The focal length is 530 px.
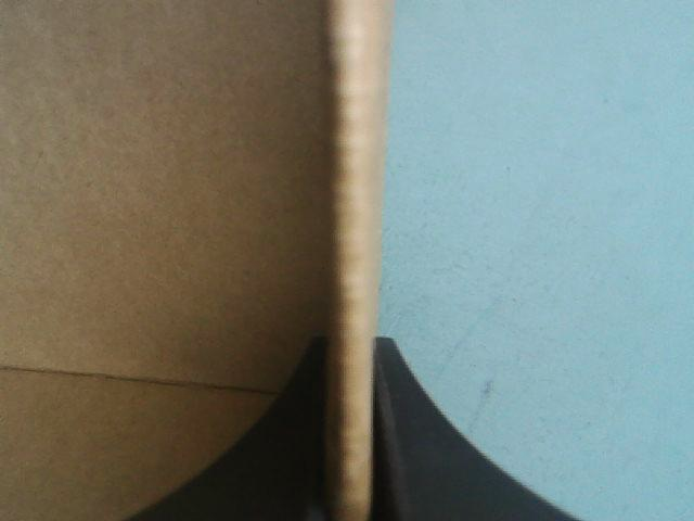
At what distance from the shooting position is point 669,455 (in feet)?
1.132

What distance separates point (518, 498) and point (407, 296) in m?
0.284

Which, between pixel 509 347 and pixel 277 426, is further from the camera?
pixel 509 347

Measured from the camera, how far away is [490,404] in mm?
342

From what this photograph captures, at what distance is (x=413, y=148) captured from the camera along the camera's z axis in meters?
0.362

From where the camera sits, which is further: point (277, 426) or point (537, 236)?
point (537, 236)

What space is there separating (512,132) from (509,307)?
0.119 m

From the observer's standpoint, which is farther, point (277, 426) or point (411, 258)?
point (411, 258)

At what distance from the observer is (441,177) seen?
1.183 feet

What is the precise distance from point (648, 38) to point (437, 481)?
41.6 cm

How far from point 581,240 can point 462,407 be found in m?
0.137

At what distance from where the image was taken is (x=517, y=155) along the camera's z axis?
36.7cm

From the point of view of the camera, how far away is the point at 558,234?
36.2 cm

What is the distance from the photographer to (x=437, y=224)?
0.356m

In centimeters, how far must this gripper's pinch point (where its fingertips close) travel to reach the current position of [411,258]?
23.4

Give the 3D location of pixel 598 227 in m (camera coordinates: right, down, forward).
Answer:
(0.170, -0.005, 0.364)

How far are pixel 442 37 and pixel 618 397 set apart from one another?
0.266 m

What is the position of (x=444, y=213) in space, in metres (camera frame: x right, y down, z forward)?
(0.066, -0.015, 0.357)

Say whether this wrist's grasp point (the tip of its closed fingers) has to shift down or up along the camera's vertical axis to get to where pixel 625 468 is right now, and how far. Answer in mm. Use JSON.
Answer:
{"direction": "down", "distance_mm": 115}

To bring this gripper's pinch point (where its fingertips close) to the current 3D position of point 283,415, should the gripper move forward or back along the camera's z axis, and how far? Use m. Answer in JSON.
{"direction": "back", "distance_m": 0.038}

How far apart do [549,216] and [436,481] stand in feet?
1.061

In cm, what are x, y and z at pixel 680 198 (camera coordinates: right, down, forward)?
(23.0, -2.5, 37.2)

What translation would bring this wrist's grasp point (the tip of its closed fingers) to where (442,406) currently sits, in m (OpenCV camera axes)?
(0.060, 0.076, 0.217)

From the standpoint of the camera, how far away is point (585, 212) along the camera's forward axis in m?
0.365

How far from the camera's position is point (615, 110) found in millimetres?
377
